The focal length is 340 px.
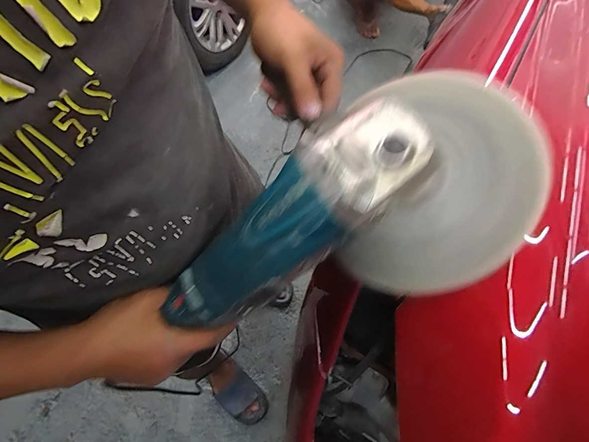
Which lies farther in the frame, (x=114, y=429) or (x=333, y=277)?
(x=114, y=429)

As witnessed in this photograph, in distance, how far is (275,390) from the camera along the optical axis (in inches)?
44.72

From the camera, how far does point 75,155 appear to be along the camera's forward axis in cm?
21.5

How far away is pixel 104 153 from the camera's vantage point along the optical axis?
0.240 m

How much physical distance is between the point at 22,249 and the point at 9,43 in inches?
4.90

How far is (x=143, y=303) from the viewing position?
1.127 ft

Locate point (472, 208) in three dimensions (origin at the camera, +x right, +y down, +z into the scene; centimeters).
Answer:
(17.1, -1.2, 32.4)

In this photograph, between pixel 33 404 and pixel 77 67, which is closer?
pixel 77 67

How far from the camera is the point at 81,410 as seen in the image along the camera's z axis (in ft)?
3.680

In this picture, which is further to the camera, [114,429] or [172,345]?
[114,429]

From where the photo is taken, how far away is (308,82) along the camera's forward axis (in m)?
0.315

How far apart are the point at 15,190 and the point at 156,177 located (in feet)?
0.328

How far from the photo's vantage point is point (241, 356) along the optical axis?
1167 mm

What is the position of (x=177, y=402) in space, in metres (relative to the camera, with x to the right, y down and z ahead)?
(-0.392, 0.610, 1.132)

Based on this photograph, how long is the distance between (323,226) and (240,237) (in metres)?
0.079

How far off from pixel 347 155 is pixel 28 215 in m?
0.228

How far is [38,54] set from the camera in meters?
0.174

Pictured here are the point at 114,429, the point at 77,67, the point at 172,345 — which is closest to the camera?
the point at 77,67

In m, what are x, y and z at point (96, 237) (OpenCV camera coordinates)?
(-0.155, 0.013, 0.263)

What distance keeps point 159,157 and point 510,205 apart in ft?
1.026

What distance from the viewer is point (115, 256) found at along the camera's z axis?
286mm

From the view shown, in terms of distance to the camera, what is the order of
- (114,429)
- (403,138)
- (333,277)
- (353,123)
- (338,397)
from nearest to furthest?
(403,138)
(353,123)
(333,277)
(338,397)
(114,429)

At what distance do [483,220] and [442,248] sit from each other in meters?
0.045
